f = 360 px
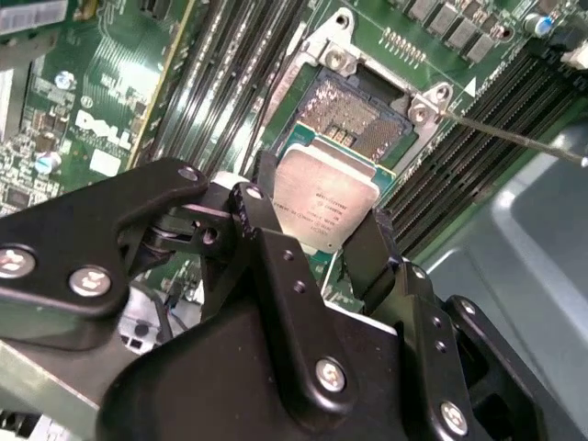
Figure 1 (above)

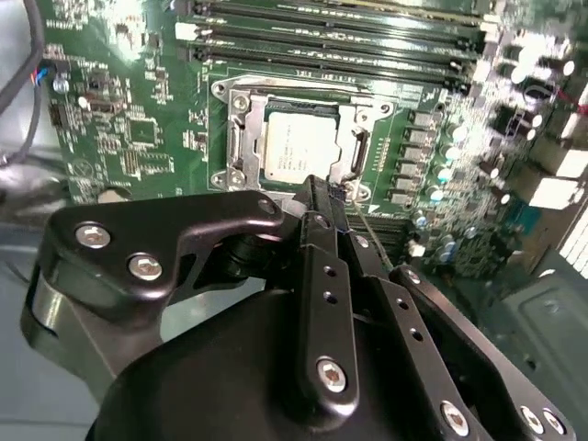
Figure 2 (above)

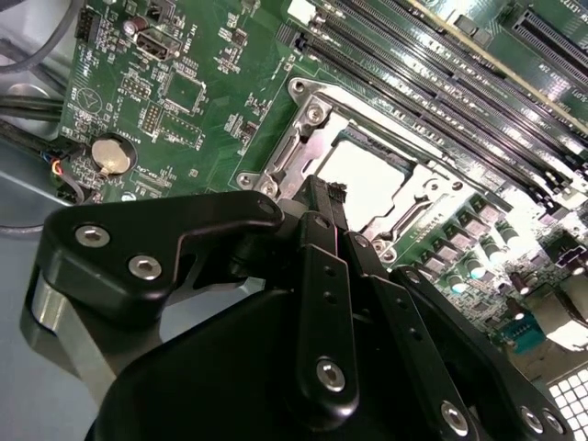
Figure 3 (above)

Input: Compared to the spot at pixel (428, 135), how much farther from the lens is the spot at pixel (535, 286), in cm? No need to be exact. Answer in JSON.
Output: {"estimate_cm": 5}
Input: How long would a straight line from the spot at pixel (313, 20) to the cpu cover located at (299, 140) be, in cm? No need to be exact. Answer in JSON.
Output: {"estimate_cm": 5}
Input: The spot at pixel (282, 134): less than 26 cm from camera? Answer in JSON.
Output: {"estimate": true}
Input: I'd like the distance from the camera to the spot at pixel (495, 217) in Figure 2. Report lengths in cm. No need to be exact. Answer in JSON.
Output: {"estimate_cm": 25}
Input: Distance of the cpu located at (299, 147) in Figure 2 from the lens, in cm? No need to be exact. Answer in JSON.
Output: {"estimate_cm": 21}
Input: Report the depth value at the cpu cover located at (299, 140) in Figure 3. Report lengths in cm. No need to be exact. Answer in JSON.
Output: {"estimate_cm": 17}
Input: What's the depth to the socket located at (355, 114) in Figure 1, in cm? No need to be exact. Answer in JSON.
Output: {"estimate_cm": 17}
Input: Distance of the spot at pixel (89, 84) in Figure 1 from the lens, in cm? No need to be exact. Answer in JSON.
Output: {"estimate_cm": 16}
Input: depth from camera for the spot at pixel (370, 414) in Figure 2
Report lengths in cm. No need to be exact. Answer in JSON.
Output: {"estimate_cm": 7}
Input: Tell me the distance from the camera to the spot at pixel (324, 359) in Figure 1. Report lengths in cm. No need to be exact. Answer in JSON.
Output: {"estimate_cm": 6}
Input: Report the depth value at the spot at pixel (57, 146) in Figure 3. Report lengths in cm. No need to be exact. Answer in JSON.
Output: {"estimate_cm": 18}
